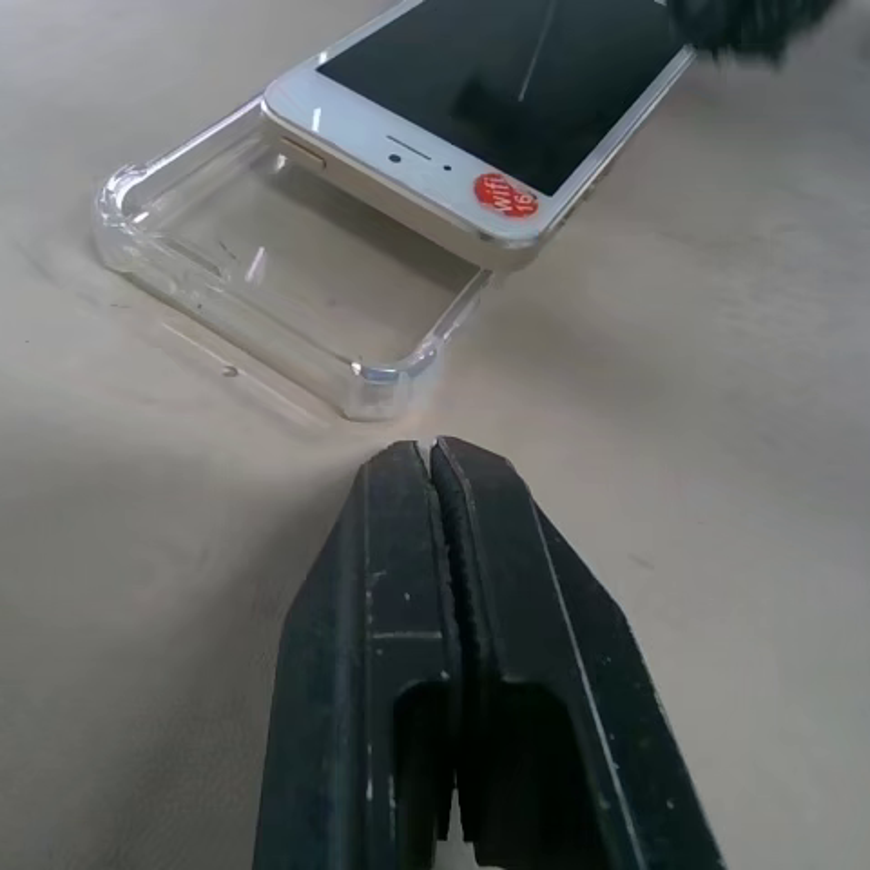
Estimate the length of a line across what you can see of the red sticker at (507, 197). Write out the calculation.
True span ≈ 1.1 cm
Edges: (475, 181), (535, 211)
Span in pixels = √((535 - 475)² + (211 - 181)²) = 67 px
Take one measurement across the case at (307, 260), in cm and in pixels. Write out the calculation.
True span ≈ 5.8 cm
Edges: (149, 161), (445, 348)
Span in pixels = √((445 - 149)² + (348 - 161)²) = 350 px
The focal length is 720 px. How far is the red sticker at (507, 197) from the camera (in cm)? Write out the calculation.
Depth = focal length × true span / span in pixels = 720 × 1.1 / 67 = 11.8 cm
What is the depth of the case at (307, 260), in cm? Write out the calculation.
Depth = focal length × true span / span in pixels = 720 × 5.8 / 350 = 11.9 cm
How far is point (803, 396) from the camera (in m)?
0.12
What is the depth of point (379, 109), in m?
0.12
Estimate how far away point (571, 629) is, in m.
0.06
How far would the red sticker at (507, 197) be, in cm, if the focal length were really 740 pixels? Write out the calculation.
Depth = focal length × true span / span in pixels = 740 × 1.1 / 67 = 12.1 cm
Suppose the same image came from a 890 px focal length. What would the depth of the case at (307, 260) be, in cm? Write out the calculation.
Depth = focal length × true span / span in pixels = 890 × 5.8 / 350 = 14.7 cm
